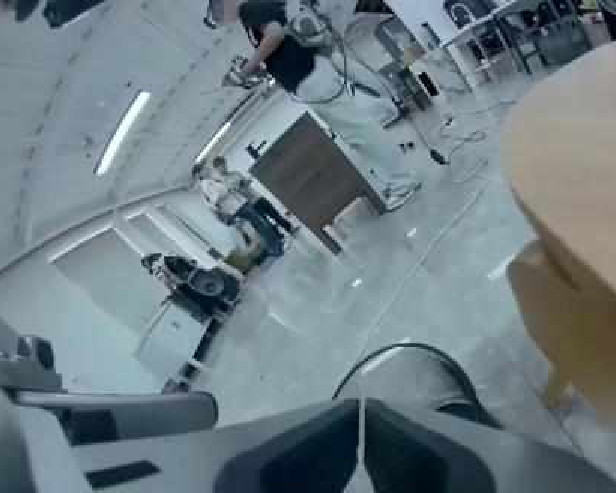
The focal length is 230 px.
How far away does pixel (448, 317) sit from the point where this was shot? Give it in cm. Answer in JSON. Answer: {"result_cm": 52}
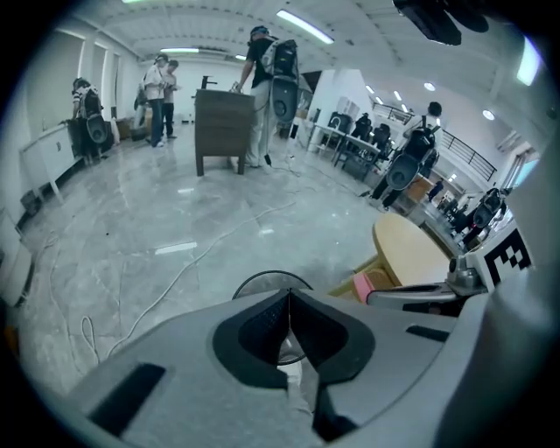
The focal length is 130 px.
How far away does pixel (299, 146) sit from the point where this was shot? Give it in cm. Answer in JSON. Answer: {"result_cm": 352}
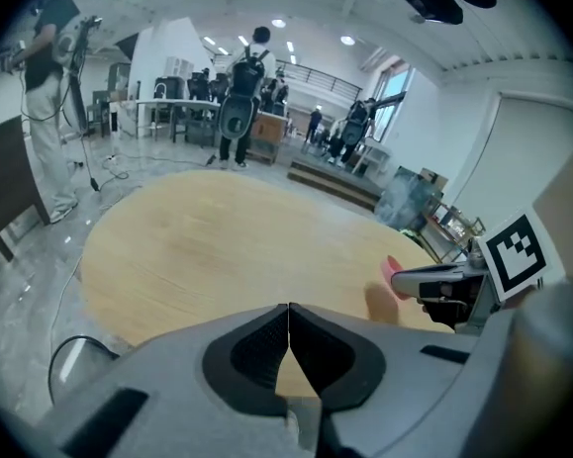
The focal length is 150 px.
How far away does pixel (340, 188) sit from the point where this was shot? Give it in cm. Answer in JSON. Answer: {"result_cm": 221}
